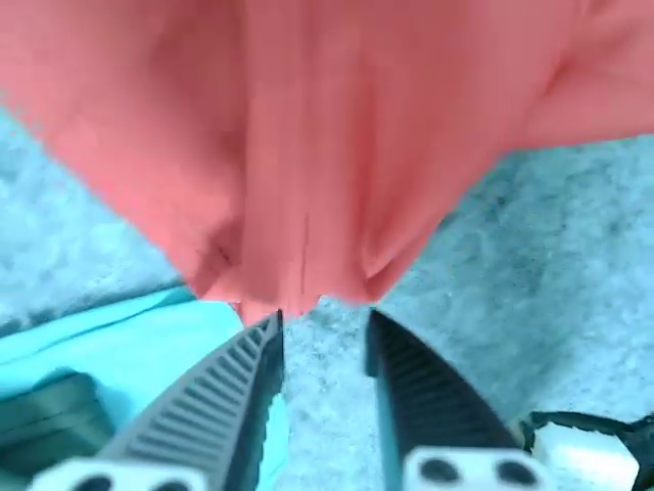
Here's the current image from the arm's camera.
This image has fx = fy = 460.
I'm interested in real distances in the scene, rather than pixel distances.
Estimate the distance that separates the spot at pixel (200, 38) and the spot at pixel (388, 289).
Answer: I'd say 10.9 centimetres.
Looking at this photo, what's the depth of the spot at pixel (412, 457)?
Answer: The depth is 7.7 centimetres.
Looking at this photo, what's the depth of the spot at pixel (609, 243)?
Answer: 18.6 centimetres, roughly.
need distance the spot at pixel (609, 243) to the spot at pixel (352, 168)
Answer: The distance is about 11.1 centimetres.
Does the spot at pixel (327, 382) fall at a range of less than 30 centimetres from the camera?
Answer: yes
